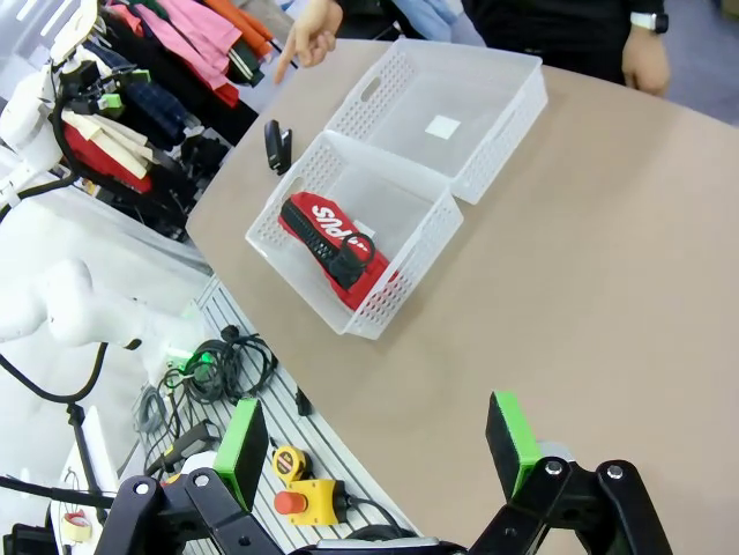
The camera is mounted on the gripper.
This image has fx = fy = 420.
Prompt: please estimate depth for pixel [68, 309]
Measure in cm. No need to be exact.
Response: 67cm

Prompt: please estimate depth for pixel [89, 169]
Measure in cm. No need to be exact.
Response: 163cm

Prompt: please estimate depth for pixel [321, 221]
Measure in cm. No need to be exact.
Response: 58cm

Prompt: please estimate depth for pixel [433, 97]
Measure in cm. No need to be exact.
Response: 64cm

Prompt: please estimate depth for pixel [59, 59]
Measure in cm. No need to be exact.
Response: 53cm

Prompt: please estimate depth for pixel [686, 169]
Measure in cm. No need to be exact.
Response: 37cm

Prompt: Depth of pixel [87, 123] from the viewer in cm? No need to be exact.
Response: 141cm

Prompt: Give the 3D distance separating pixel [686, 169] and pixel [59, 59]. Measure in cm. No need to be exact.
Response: 97cm

